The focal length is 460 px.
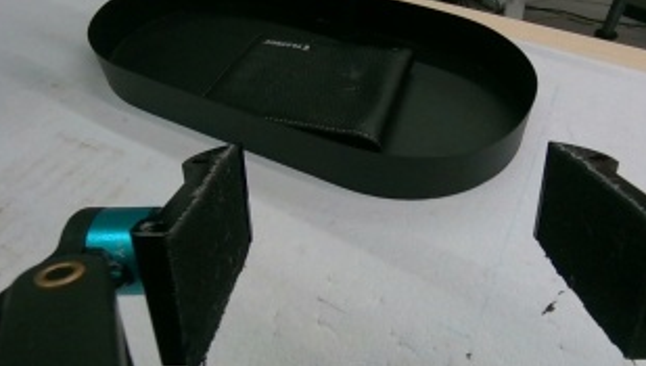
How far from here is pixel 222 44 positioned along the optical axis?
34.8cm

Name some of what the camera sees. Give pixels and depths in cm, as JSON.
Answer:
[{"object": "folded black wallet", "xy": [320, 84], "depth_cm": 27.8}, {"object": "tray", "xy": [417, 174], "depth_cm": 21.8}]

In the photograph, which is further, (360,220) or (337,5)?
(337,5)

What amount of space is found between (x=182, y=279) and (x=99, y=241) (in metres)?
0.02

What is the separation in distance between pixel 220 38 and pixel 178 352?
0.31 meters

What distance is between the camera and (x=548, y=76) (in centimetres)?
30.7

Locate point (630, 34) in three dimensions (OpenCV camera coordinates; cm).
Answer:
(111.8, -54.1, 158.0)

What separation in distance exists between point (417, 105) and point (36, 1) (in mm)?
343

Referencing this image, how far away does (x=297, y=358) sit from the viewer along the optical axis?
176mm

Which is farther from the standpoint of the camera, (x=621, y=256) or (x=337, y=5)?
(x=337, y=5)

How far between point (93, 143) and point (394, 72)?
0.600 feet

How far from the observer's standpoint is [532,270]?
0.649ft

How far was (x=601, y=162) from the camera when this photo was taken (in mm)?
91

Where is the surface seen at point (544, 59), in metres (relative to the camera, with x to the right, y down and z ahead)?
(0.162, -0.090, 0.323)

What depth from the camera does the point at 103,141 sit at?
27.3 cm

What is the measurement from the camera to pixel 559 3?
5.783 ft

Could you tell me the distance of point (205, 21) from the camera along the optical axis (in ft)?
1.23
